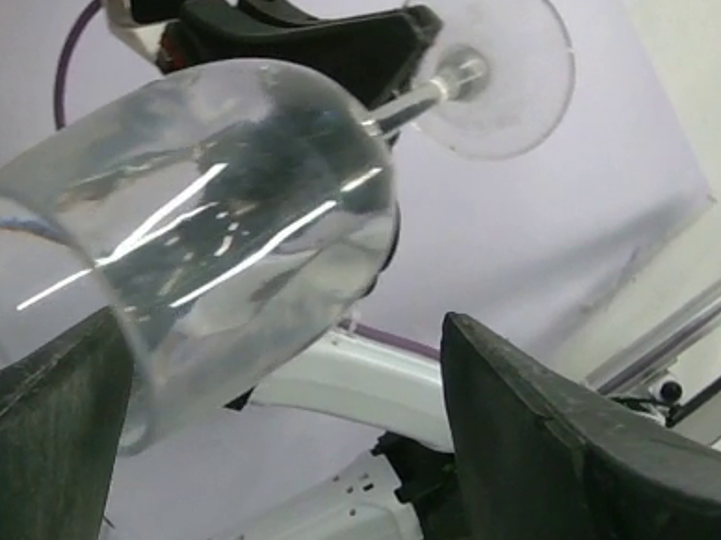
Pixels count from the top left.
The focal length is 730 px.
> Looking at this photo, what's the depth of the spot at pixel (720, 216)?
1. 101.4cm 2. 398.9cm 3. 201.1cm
1
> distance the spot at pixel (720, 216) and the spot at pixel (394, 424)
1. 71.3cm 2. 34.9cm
1
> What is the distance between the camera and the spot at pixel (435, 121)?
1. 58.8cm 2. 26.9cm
2
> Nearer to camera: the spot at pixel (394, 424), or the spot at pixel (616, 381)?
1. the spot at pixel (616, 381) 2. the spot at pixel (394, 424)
2
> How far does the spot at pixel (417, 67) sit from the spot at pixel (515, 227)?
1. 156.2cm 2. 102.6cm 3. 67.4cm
3
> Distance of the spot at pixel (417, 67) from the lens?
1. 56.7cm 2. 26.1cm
2
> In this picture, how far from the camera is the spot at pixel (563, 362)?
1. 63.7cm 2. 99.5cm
2
